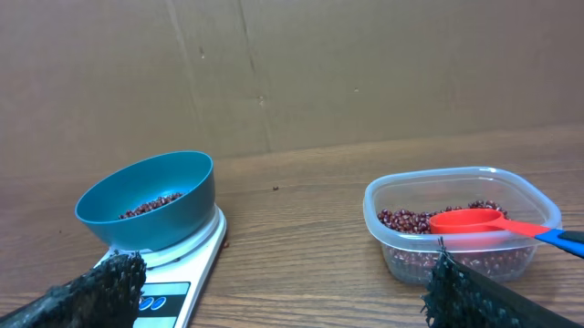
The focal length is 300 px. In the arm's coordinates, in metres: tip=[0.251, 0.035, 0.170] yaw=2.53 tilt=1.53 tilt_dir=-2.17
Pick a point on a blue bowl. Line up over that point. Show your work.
Blue bowl: at (175, 172)
Spot straight below the gripper: below the picture
Error right in the picture ≈ -0.197 m
Error up in the picture ≈ 0.323 m
Picture right, in the arm's axes = (cos(yaw), sin(yaw)) = (cos(2.53), sin(2.53)) = (-0.819, 0.574)
Picture up, in the arm's axes = (-sin(yaw), cos(yaw)) = (-0.574, -0.819)
Move = error right × picture right + error up × picture up = -0.197 × (-0.819, 0.574) + 0.323 × (-0.574, -0.819) = (-0.024, -0.378) m
Target = tip + move = (0.251, 0.035) + (-0.024, -0.378) = (0.227, -0.343) m
Distance to move = √((-0.024)² + (-0.378)²) = 0.379 m
Lined up before the move (within 0.02 m)? 0.379 ≥ 0.02, so no
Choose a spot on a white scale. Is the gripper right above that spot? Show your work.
White scale: at (179, 264)
Spot straight below the gripper: below the picture
Error right in the picture ≈ -0.158 m
Error up in the picture ≈ 0.182 m
Picture right, in the arm's axes = (cos(yaw), sin(yaw)) = (cos(2.53), sin(2.53)) = (-0.819, 0.574)
Picture up, in the arm's axes = (-sin(yaw), cos(yaw)) = (-0.574, -0.819)
Move = error right × picture right + error up × picture up = -0.158 × (-0.819, 0.574) + 0.182 × (-0.574, -0.819) = (0.025, -0.240) m
Target = tip + move = (0.251, 0.035) + (0.025, -0.240) = (0.276, -0.205) m
Distance to move = √(0.025² + (-0.240)²) = 0.241 m
Lined up (within 0.02 m)? 0.241 ≥ 0.02, so no
